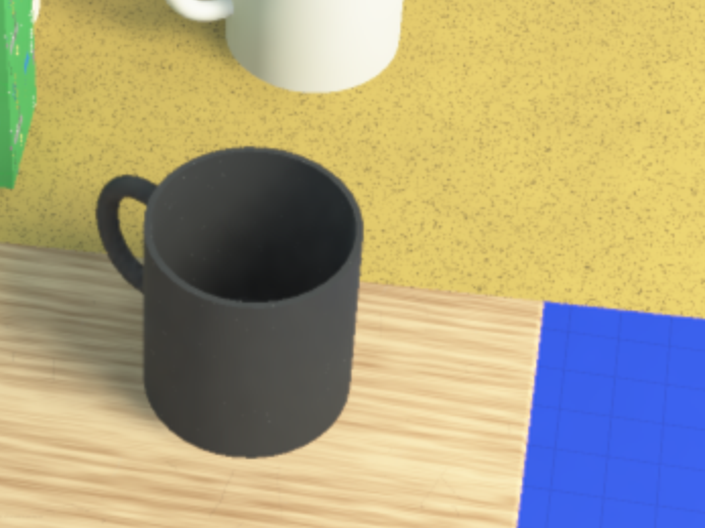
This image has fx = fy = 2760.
**Question:** Which of the surface at (155,200) and the surface at (701,17) is at the greater distance from the camera?
**Answer:** surface at (701,17)

**Question:** What is the depth value of the mug at (244,252)? Answer in cm. Number only.
**Answer:** 120

**Question:** If you measured straight from the mug at (244,252) to the surface at (269,435) with a ruler, what would you get? Answer in cm. Number only.
**Answer:** 9

**Question:** What's the 3D distance the surface at (155,200) to the surface at (305,212)? Answer in cm. Number only.
**Answer:** 7

